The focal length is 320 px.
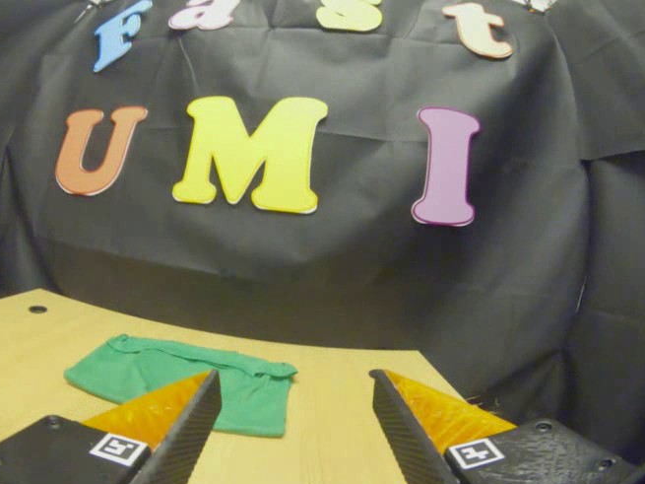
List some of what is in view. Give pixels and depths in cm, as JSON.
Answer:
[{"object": "shirt", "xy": [161, 373], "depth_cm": 45.4}]

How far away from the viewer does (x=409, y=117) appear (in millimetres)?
659

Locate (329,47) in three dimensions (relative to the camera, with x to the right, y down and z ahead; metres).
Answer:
(0.028, -0.582, 0.685)

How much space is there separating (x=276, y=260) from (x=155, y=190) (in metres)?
0.355

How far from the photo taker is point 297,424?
0.398 m

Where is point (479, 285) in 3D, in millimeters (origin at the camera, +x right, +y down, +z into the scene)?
(367, 115, 664)

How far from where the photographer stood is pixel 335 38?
68.5cm

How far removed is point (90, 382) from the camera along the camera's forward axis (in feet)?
1.158

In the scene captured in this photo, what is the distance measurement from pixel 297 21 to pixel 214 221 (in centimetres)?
68.6

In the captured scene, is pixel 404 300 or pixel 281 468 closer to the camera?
pixel 281 468

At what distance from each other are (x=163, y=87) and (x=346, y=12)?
58.1 cm

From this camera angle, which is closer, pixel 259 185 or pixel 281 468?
pixel 281 468

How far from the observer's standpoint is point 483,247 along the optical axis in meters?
0.660

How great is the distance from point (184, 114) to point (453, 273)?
0.785m

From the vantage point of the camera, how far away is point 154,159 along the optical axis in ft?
2.212

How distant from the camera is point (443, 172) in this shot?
0.638m

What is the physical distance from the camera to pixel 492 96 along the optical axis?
636 millimetres
